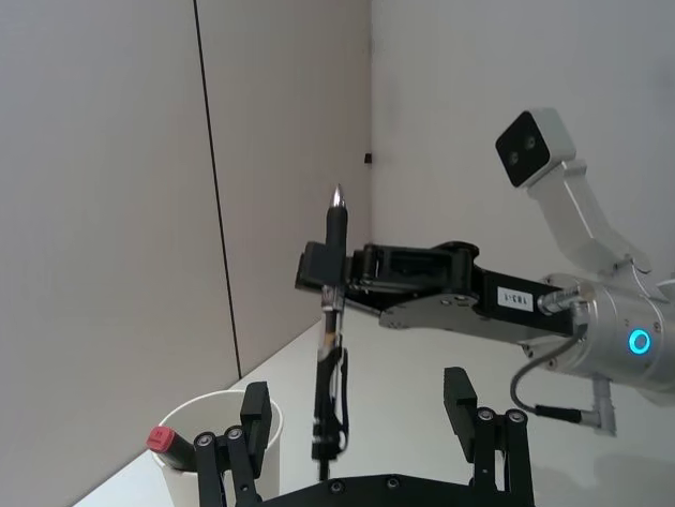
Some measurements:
> From where the camera sits, does the surface at 555,400 lie nearer than the surface at 5,327? Write 1 for yes and 0 for no.
0
> So which is further, the surface at 222,329 or the surface at 285,477?
The surface at 222,329.
> Could you estimate how far the surface at 419,367 is from the camera? Roughly is fine.
59 cm.
